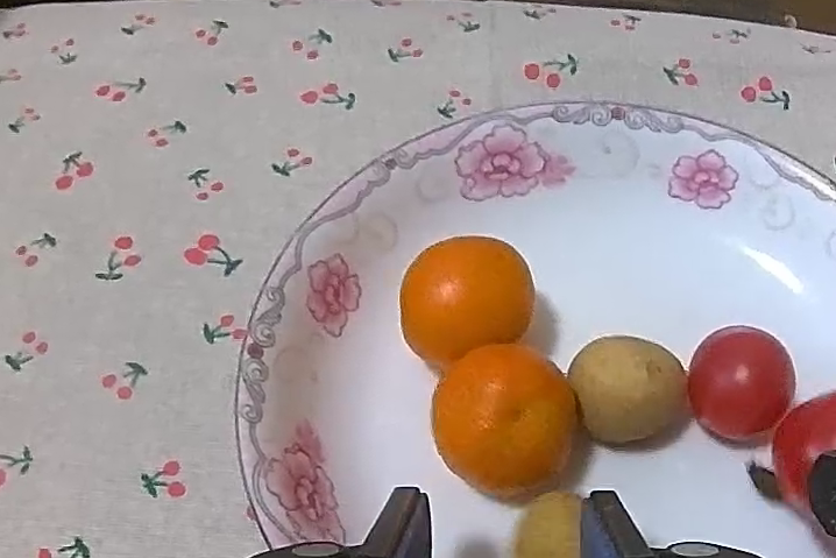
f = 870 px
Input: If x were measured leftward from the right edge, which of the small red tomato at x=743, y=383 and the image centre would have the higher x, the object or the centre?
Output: The centre.
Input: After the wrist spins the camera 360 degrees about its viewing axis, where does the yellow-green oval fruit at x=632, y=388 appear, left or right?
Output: Right.
